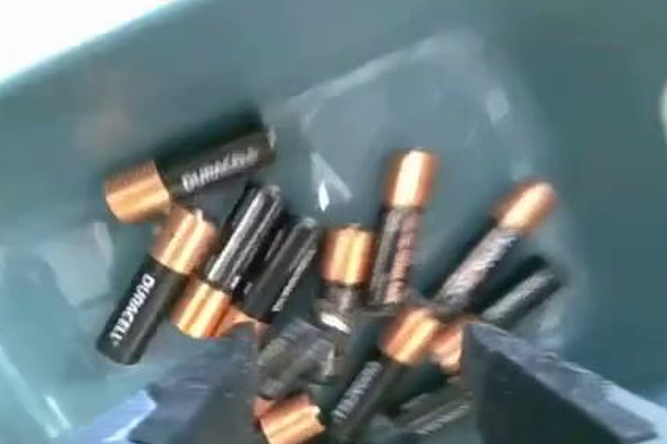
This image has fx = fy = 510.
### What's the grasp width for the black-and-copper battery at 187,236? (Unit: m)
approximately 0.014 m

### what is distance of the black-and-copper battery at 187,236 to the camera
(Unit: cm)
approximately 15.0 cm

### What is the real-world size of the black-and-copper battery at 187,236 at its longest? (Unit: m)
approximately 0.053 m

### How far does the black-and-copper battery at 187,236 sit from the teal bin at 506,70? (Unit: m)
approximately 0.110 m

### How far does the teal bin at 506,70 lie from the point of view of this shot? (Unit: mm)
approximately 159 mm

